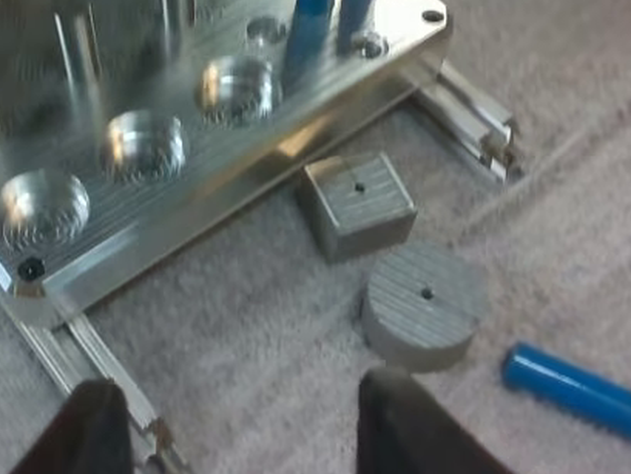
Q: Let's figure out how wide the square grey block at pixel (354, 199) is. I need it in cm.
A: Maybe 4.4 centimeters.
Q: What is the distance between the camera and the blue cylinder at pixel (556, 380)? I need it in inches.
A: Roughly 14.6 inches.
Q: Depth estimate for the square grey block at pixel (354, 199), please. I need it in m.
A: The square grey block at pixel (354, 199) sits about 0.410 meters away.
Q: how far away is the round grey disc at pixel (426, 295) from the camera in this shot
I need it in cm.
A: Roughly 38.7 centimeters.
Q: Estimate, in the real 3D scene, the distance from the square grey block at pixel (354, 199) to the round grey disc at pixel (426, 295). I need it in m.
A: Roughly 0.052 meters in a straight line.
